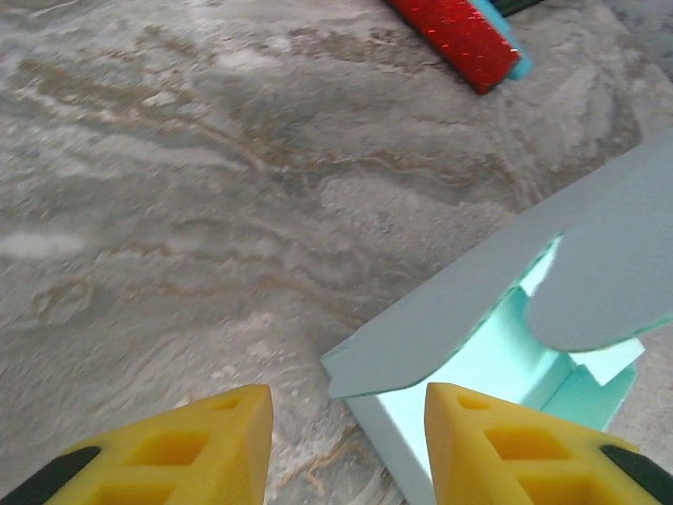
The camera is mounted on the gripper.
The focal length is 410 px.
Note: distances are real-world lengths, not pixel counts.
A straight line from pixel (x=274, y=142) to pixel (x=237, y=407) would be 18.8 centimeters long.
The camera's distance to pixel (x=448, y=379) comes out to 22.4 centimeters.
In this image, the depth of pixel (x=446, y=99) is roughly 32.1 centimeters.
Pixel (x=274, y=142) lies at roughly 24.0 centimeters from the camera.
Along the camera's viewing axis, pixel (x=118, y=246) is 18.5 centimeters out.
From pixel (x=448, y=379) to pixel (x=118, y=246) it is 17.9 centimeters.
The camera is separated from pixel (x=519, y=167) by 32.7 centimeters.
